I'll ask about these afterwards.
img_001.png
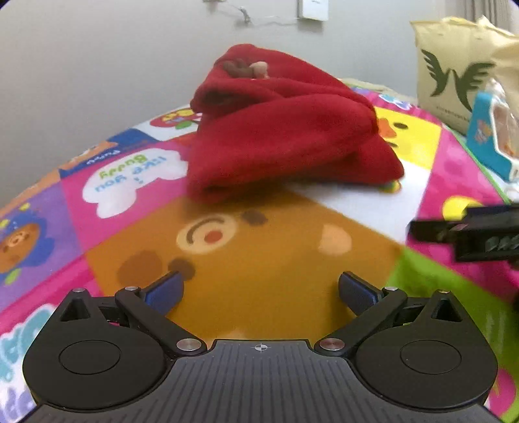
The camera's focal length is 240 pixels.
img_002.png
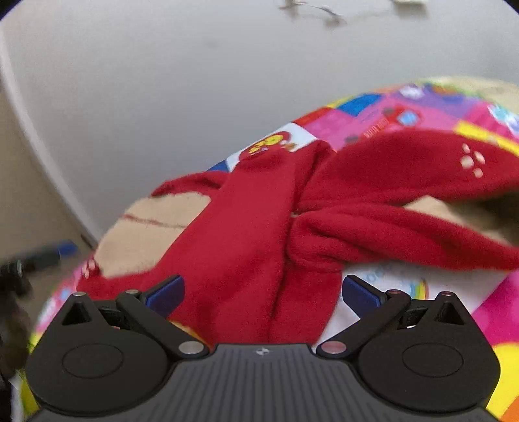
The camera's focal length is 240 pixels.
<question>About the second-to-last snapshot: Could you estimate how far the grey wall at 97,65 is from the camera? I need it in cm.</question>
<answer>approximately 56.5 cm</answer>
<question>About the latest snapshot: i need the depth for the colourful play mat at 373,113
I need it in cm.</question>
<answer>approximately 39.8 cm</answer>
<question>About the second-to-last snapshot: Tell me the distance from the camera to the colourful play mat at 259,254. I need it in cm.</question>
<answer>approximately 17.5 cm</answer>
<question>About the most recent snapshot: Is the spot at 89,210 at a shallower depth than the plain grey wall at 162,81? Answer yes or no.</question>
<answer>no</answer>
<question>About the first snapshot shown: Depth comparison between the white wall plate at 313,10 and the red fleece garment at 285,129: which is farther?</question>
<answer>the white wall plate</answer>
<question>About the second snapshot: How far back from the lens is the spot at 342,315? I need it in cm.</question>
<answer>approximately 15.8 cm</answer>
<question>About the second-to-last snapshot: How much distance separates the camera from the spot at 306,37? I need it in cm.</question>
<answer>approximately 81.3 cm</answer>
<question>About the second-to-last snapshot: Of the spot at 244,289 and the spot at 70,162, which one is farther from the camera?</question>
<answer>the spot at 70,162</answer>
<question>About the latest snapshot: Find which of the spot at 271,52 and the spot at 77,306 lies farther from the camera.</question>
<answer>the spot at 271,52</answer>
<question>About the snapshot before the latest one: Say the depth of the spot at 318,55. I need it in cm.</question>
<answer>approximately 88.3 cm</answer>
